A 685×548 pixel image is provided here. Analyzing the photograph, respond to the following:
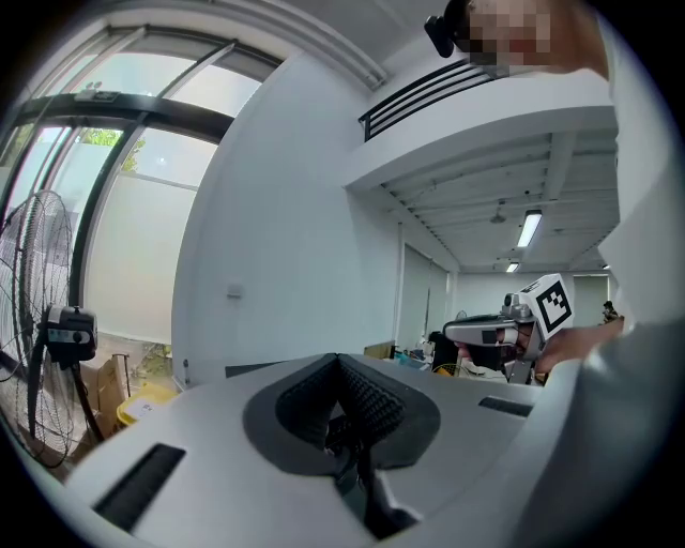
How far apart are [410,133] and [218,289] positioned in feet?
5.981

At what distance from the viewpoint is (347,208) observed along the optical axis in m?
1.543

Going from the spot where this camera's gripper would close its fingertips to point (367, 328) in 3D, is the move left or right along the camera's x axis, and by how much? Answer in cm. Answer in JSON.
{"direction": "right", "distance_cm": 27.8}

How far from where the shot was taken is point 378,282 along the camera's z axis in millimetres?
1886

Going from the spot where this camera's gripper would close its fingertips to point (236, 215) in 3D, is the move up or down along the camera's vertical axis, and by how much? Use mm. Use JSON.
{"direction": "up", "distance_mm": 422}

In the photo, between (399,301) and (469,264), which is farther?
(469,264)

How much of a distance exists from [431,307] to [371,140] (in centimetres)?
390.1

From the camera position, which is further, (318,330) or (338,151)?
(338,151)

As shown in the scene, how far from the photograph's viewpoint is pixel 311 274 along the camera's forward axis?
4.161 ft

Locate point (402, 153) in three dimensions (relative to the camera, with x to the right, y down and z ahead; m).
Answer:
(0.490, -0.969, 1.088)

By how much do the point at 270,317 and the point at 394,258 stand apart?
5.659 feet

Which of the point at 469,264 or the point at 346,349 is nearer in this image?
the point at 346,349

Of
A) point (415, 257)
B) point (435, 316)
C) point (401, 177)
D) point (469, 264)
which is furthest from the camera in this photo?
point (469, 264)

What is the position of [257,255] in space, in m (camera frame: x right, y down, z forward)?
(-0.549, -0.123, 0.988)

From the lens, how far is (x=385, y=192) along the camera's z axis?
1946 millimetres

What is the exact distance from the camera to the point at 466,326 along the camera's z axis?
0.206 meters

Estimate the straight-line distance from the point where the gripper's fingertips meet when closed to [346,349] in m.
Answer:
1.566

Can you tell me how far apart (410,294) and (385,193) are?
1.857 metres

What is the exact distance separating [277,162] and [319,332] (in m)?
1.401

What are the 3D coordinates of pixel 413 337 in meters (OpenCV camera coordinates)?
(1.480, 1.315, 3.077)

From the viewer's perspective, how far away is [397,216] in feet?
7.200

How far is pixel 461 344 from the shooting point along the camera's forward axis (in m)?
0.218

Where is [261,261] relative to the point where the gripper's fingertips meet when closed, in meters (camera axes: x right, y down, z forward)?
(-0.535, -0.135, 0.898)

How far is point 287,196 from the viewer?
1122 mm

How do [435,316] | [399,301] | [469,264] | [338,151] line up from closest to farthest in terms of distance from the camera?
[338,151] < [399,301] < [435,316] < [469,264]

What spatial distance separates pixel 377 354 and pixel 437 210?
222.7cm

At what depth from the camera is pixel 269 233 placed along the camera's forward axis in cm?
104.0
